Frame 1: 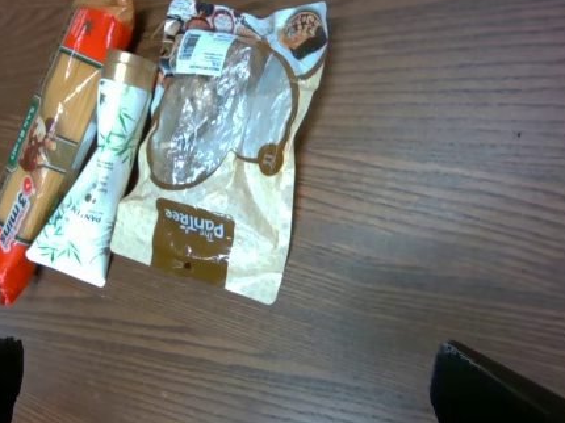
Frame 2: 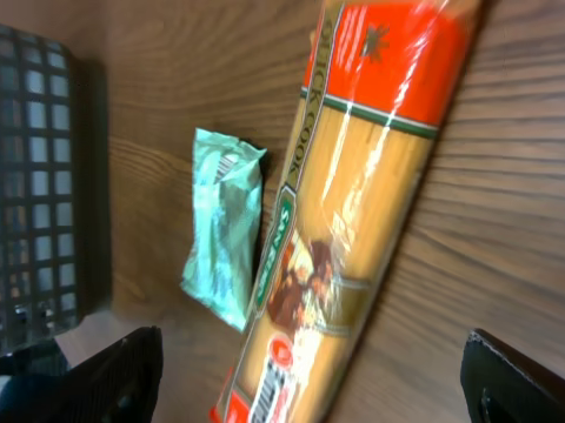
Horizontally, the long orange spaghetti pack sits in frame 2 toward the right.
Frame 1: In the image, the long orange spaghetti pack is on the left.
